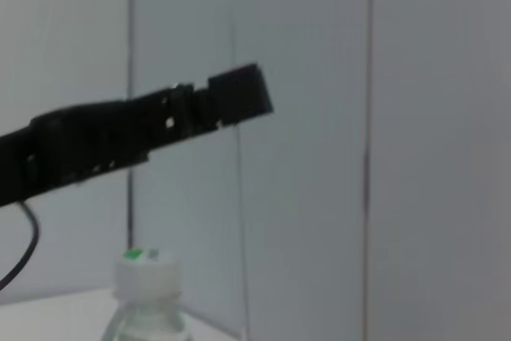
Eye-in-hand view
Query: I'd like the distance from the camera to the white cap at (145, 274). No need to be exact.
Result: approximately 0.35 m
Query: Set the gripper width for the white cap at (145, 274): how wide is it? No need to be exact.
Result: approximately 0.03 m
